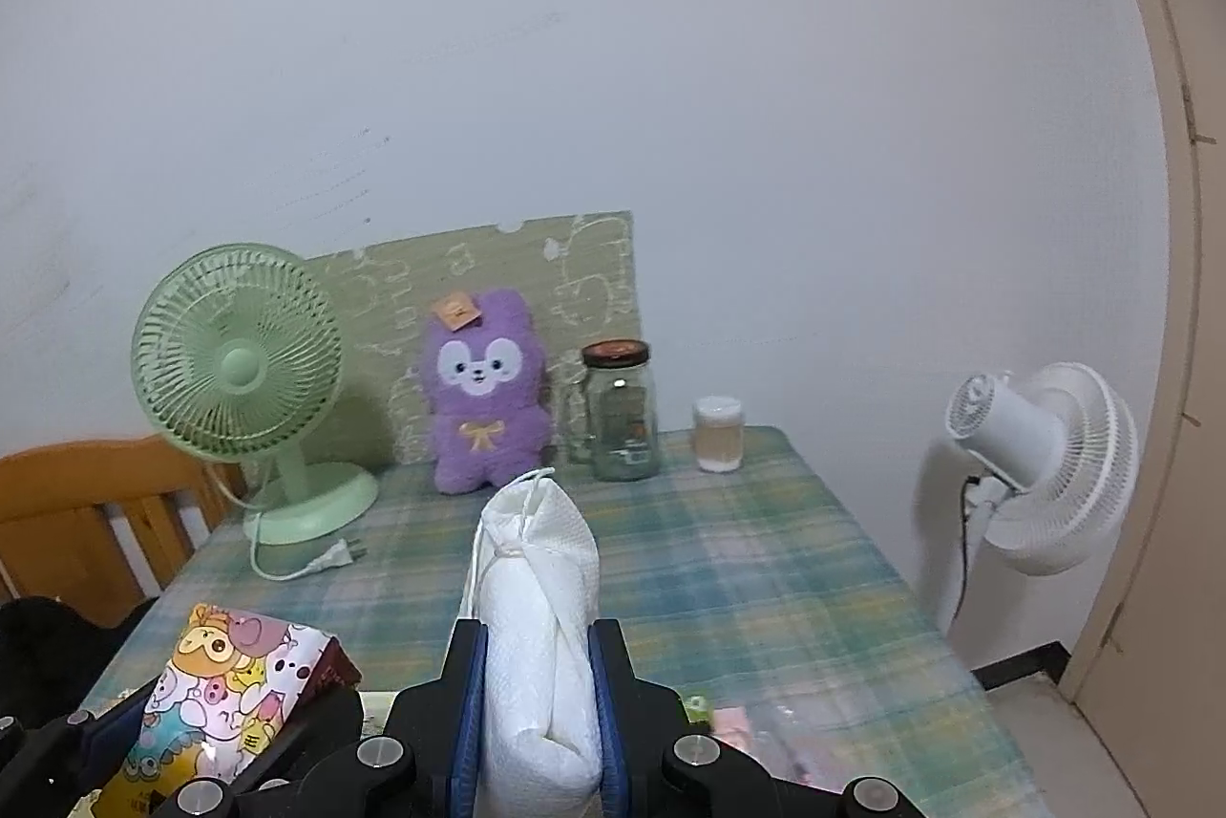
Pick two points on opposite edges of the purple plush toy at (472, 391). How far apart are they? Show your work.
Real size ~ 12.4 cm
Opposite edges: (427, 397), (539, 383)
Apparent size = sqrt((539 - 427)**2 + (397 - 383)**2) = 113 px
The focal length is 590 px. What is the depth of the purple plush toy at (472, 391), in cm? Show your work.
Depth = focal length * real size / apparent size = 590 * 12.4 / 113 = 64.7 cm
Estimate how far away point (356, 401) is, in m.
0.72
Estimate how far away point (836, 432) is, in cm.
72.6
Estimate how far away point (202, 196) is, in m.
0.59
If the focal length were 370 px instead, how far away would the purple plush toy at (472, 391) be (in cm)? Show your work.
Depth = focal length * real size / apparent size = 370 * 12.4 / 113 = 40.6 cm
